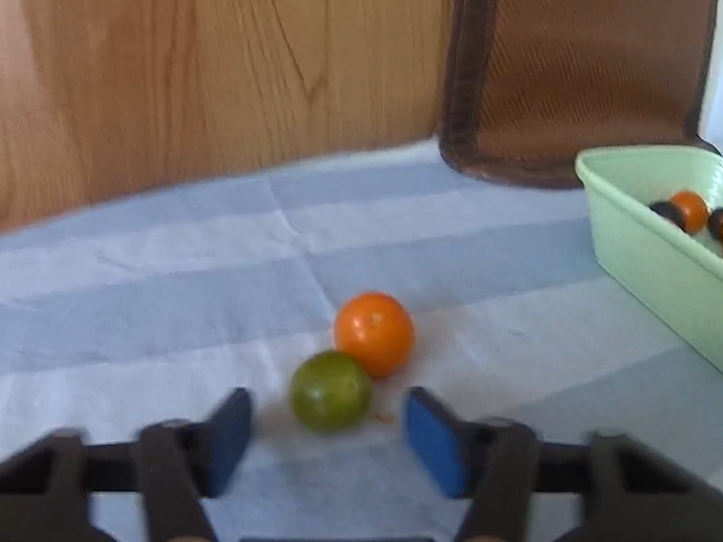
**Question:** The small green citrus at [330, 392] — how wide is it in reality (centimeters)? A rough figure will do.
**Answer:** 3

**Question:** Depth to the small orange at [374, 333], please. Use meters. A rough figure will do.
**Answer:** 0.17

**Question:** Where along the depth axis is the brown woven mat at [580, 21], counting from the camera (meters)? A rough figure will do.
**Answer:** 0.35

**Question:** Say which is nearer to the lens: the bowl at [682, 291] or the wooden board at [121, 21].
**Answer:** bowl

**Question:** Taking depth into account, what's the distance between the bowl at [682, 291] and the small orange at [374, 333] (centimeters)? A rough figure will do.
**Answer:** 15

